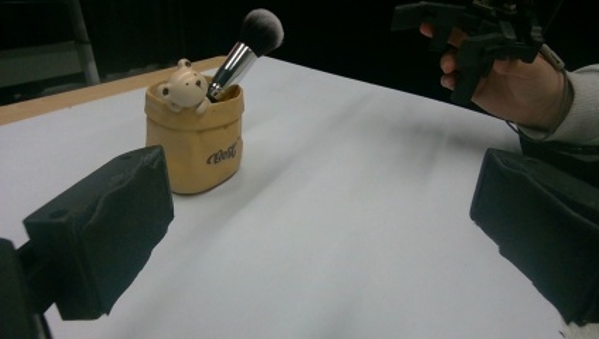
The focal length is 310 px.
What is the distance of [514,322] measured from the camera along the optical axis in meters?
0.193

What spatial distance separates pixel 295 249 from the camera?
22.4 cm

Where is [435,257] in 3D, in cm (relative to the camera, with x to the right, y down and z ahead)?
(10.3, 6.7, 23.2)

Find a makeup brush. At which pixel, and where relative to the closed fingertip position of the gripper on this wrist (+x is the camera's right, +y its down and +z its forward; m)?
[247,45], offset (-0.053, -0.106, 0.145)

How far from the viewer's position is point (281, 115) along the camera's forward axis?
16.67 inches

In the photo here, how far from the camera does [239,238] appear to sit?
0.226 metres

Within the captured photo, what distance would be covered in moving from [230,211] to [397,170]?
0.188m

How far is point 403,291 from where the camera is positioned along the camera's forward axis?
0.667 feet

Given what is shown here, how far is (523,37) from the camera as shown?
291mm

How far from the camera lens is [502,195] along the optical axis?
76mm

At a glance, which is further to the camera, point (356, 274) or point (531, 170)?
point (356, 274)

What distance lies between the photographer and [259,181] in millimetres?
288

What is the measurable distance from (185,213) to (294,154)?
0.451ft

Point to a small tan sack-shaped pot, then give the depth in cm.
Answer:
(195, 144), 23.3 cm

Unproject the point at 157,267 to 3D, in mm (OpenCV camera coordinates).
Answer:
(-92, 63, 197)

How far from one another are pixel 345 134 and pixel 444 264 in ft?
0.691

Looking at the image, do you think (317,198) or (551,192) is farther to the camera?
(317,198)

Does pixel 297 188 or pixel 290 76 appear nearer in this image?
pixel 297 188

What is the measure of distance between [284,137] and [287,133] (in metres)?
0.012
